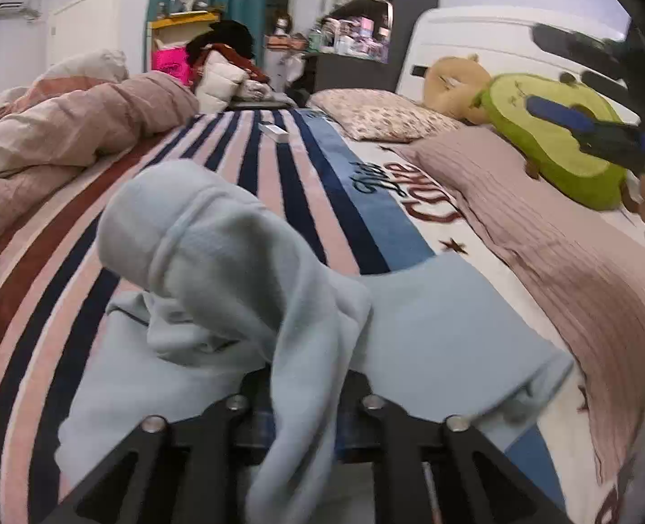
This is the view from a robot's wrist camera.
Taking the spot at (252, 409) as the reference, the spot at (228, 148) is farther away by 47.2 cm.
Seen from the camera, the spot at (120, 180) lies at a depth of 40.2 cm.
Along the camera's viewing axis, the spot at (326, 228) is 32.0 cm out.
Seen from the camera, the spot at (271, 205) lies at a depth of 35.0 cm.
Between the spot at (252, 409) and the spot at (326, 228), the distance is 26.1 cm.
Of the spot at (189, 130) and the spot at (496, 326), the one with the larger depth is the spot at (189, 130).
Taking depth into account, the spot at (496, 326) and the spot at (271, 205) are 29.0 cm apart.
